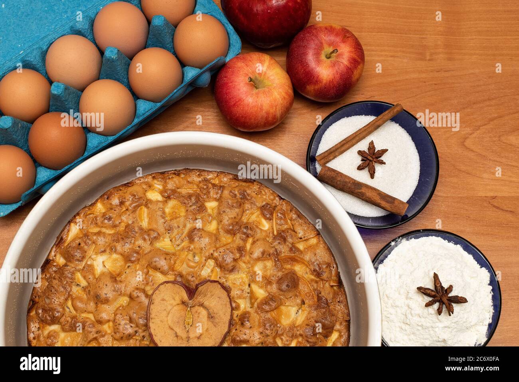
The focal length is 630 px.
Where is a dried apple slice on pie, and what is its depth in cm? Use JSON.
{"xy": [189, 314], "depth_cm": 44.6}
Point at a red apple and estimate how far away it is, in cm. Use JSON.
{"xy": [325, 61], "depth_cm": 55.1}
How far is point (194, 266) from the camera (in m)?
0.472
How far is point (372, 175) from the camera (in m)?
0.554
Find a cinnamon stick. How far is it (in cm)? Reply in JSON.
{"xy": [361, 191], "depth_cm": 54.1}
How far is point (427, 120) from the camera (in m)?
0.587
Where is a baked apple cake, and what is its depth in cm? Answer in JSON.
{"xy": [190, 270], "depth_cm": 47.0}
